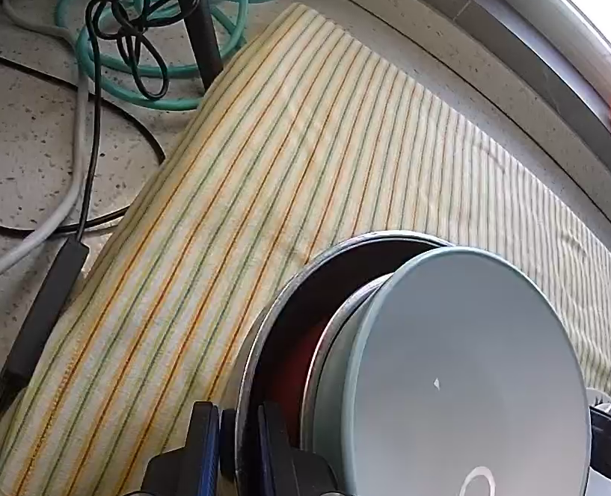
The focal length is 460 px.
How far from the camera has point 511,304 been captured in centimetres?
14.5

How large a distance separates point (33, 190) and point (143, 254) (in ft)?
0.264

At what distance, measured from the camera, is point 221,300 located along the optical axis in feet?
0.631

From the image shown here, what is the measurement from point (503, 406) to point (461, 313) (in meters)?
0.041

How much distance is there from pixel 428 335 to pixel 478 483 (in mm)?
56

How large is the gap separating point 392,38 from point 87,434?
0.462 meters

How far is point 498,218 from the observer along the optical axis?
322 millimetres

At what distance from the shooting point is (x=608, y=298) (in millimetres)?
377

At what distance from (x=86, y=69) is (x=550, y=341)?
0.263 m

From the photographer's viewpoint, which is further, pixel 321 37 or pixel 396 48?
pixel 396 48

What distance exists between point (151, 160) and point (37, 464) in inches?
6.71

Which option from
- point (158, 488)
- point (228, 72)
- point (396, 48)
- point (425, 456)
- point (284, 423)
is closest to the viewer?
point (158, 488)

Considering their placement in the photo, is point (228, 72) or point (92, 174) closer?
point (92, 174)

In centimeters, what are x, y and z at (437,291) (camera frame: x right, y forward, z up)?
(4.0, 13.5, -1.2)

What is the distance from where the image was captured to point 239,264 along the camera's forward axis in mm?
204

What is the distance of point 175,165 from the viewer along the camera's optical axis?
0.694 ft

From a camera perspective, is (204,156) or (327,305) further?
(204,156)

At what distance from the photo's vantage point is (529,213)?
0.355 metres

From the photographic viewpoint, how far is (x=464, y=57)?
18.44 inches

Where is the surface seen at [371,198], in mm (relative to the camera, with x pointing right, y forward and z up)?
(38, 261, 29)

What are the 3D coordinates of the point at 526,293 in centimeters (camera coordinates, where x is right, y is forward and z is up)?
(7.6, 14.5, -1.4)

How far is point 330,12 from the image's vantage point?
421 mm

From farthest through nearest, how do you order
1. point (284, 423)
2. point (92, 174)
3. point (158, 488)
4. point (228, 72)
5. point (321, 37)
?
point (321, 37) → point (228, 72) → point (92, 174) → point (284, 423) → point (158, 488)
